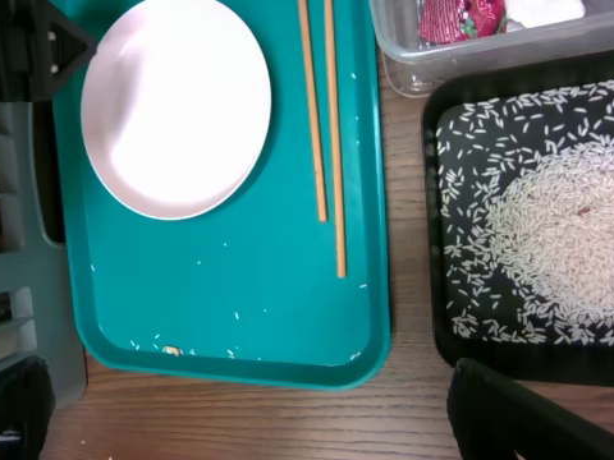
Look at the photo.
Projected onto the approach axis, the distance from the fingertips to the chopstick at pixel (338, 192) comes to 0.227 metres.
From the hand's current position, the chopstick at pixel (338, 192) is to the right.
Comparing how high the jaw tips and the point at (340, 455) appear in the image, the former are higher.
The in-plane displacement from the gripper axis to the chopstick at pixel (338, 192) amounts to 0.067 metres right and 0.035 metres down.
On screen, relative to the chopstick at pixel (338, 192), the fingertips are lower.
